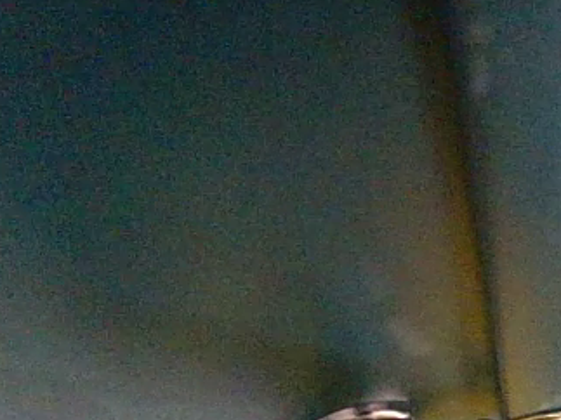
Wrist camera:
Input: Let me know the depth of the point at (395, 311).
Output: It's about 63 millimetres away.
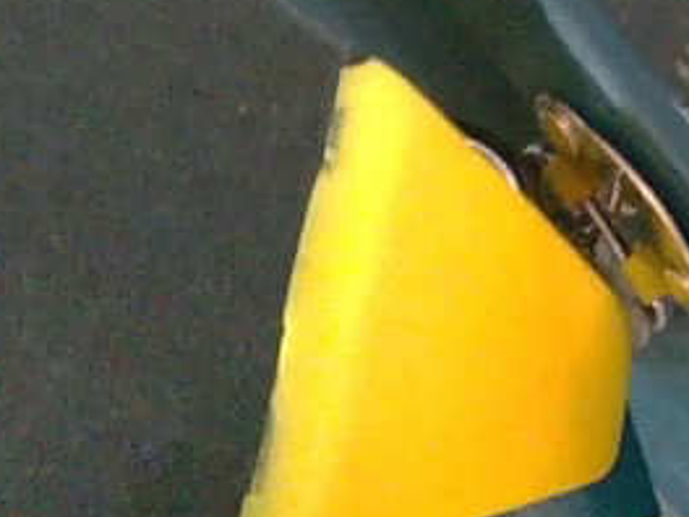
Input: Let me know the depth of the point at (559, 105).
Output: It's about 79 millimetres away.
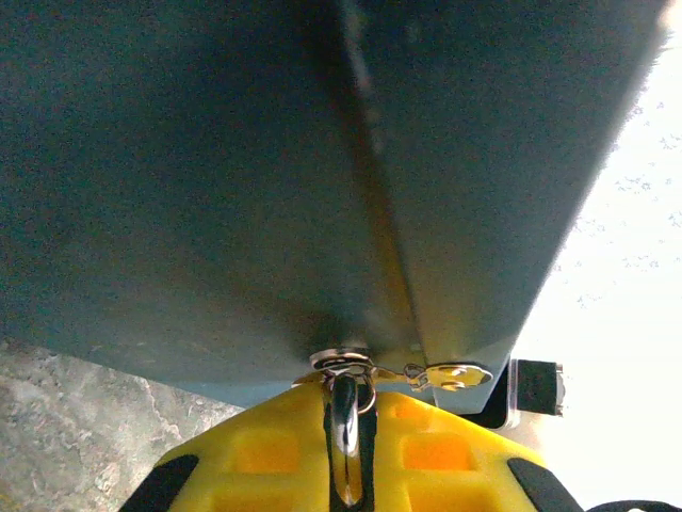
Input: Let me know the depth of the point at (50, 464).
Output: It's about 86 millimetres away.
